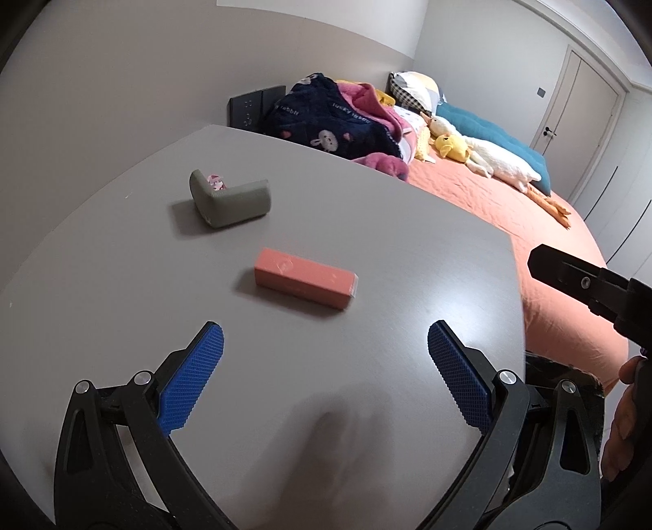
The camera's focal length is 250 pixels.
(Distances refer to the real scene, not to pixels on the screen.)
The point at (470, 387) and the point at (267, 164) are 0.288 m apart.
The range from the camera to the point at (338, 160) is 0.310 m.
The camera is separated from the point at (470, 387) by 0.070 m.
Of the point at (211, 115) and the point at (429, 292), nearest the camera position is the point at (429, 292).
From the viewpoint of this photo, the point at (459, 348) is 0.084 m away.
The camera is separated from the point at (463, 149) by 1.124 m.
In camera coordinates, the point at (267, 164) has a depth of 0.278 m.
